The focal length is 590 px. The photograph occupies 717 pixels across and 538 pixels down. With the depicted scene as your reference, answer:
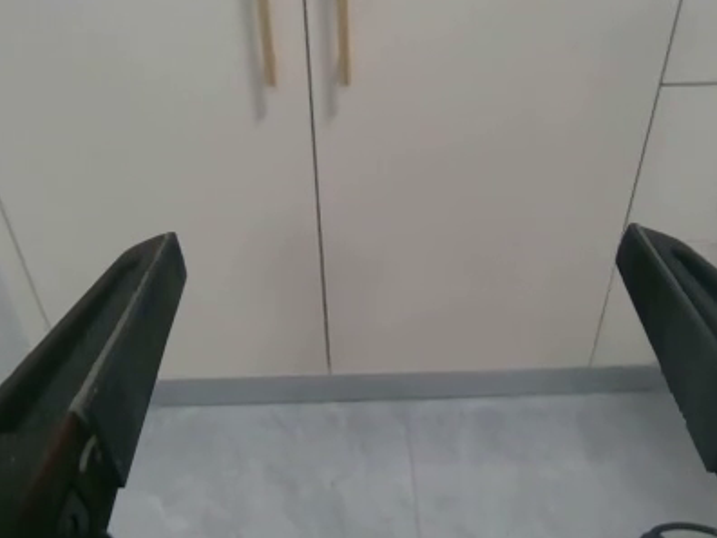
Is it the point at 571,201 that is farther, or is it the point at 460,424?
the point at 460,424

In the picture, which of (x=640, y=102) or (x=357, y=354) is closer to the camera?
(x=640, y=102)

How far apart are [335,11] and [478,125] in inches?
7.88

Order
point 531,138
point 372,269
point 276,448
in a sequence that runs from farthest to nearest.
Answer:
point 276,448
point 372,269
point 531,138

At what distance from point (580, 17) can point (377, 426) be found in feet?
2.11

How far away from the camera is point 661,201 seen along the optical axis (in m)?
0.73

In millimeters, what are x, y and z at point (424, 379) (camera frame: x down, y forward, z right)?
(178, 959, 105)

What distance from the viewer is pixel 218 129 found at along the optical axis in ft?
2.22

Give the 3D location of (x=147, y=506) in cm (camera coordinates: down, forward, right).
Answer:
(33.8, 84.3, -30.2)

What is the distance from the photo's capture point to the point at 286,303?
0.81 m

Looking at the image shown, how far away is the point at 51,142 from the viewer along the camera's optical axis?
0.68 meters

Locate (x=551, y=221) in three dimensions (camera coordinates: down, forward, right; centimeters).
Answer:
(-5.9, 74.8, 24.1)

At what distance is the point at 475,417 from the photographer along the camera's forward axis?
955mm

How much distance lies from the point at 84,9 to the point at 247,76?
6.81 inches

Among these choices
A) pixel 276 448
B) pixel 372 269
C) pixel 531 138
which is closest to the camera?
pixel 531 138

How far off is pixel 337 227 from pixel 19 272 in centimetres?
42.7

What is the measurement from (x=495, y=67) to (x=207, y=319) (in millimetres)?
495

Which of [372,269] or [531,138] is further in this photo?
[372,269]

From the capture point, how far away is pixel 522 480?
864 mm

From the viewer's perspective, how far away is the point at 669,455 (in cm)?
89.1

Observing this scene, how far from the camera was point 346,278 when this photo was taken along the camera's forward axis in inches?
31.19

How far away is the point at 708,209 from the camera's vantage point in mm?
740

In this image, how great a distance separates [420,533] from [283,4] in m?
0.68
